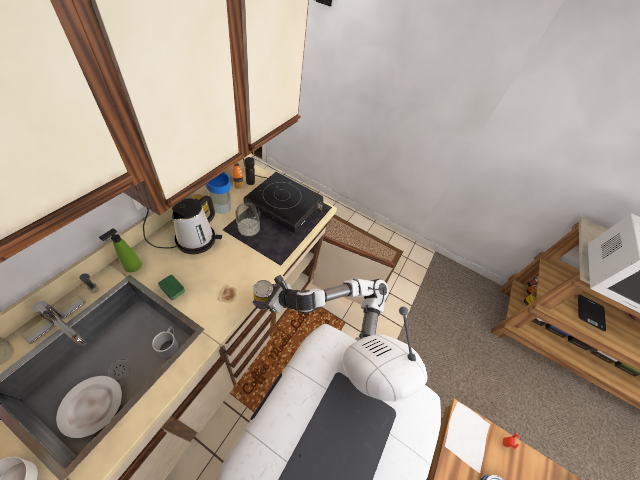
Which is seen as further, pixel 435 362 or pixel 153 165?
pixel 435 362

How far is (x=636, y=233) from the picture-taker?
4.874 feet

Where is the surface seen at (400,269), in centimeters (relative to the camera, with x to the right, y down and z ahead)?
(72.0, 26.4, 262.6)

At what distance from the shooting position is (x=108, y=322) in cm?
124.7

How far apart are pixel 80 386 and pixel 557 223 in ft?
9.394

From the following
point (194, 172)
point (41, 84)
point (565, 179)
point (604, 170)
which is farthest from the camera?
point (565, 179)

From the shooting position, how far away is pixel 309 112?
102.19 inches

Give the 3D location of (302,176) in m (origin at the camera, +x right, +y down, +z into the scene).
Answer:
(-0.186, -0.676, 3.126)

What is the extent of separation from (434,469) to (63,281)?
1.501 metres

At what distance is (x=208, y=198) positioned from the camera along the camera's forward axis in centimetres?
132.6

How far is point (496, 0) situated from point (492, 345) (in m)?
2.258

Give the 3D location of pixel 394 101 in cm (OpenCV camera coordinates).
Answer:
(54.8, -101.8, 215.8)

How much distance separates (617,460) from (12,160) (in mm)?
3267

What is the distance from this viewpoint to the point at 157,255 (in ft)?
4.363

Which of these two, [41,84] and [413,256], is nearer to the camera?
[41,84]

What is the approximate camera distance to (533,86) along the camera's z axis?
1700 mm

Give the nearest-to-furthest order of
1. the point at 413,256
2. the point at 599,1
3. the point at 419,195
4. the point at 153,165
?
1. the point at 153,165
2. the point at 599,1
3. the point at 419,195
4. the point at 413,256

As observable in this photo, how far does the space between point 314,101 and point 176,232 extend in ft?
5.785

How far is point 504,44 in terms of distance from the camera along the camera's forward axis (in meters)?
1.651

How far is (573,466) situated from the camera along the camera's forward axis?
6.079ft

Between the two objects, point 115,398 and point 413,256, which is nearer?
point 115,398

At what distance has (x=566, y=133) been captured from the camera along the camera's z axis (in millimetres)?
1757

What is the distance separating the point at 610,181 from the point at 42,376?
3.017 metres
